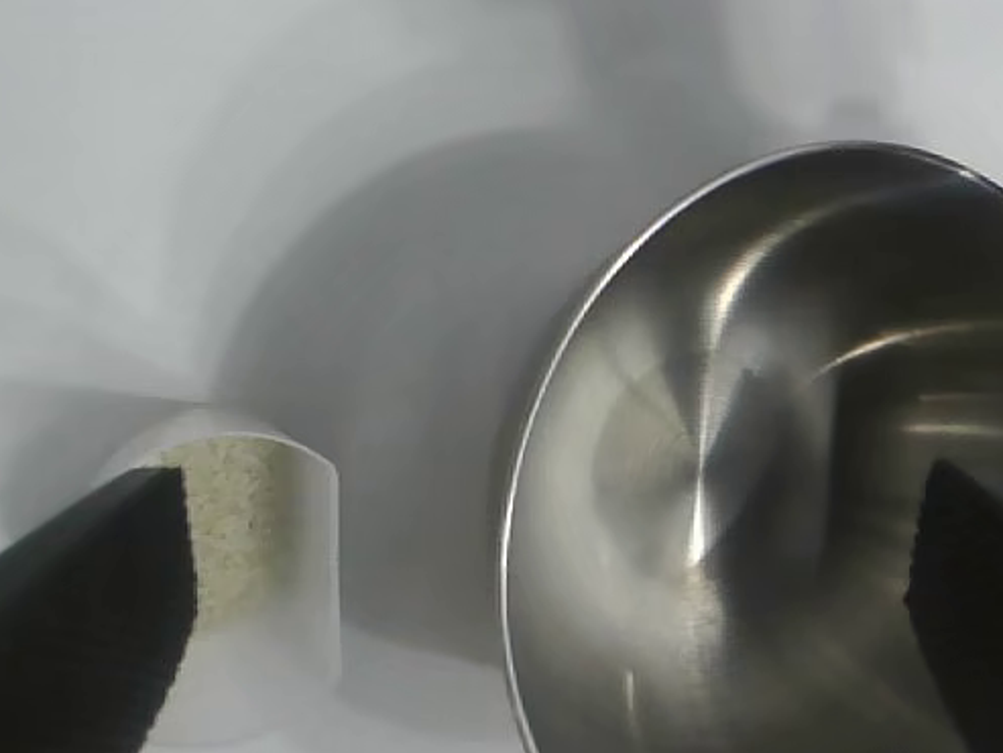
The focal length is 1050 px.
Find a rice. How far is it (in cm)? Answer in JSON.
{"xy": [237, 491], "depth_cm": 31.2}
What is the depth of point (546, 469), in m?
0.35
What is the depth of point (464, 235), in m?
0.34
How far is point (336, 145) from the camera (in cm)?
32.7
